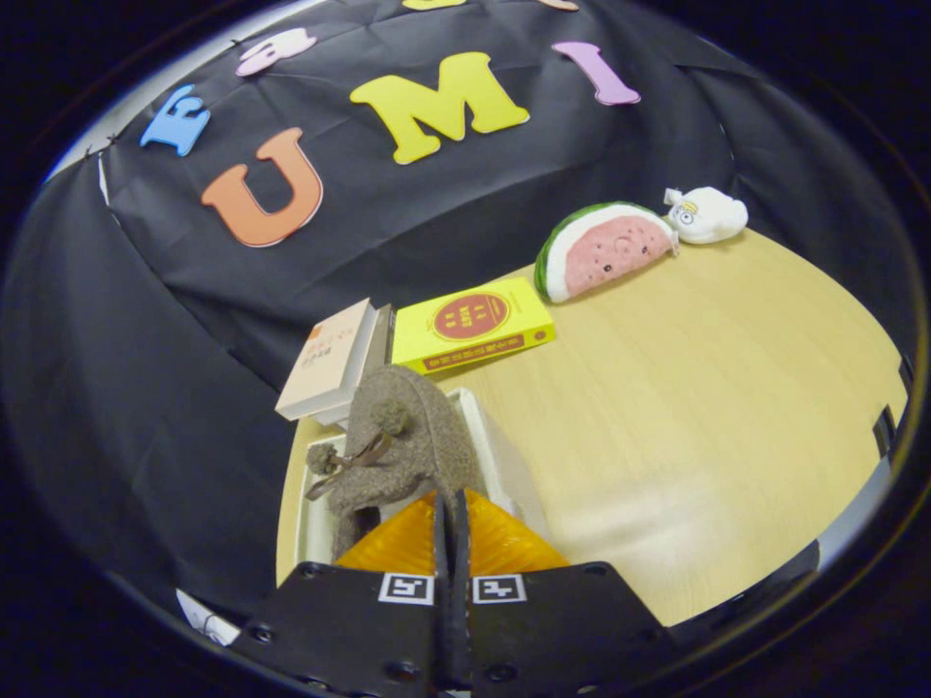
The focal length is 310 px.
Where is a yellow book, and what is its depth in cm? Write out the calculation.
Position in the image: (474, 325)
Opposite edges: (392, 344), (544, 307)
Size in the image = √((544 - 392)² + (344 - 307)²) = 156 px
Real size ≈ 26.7 cm
Depth = focal length × real size / size in the image = 310 × 26.7 / 156 = 53.1 cm
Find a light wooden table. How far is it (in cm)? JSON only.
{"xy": [707, 407], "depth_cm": 28.6}
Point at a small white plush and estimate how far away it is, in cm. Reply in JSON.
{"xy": [707, 213], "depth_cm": 42.4}
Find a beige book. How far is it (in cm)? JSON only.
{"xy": [329, 364], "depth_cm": 50.8}
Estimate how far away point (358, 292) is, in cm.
78.2
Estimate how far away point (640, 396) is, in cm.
35.0
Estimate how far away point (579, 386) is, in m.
0.41
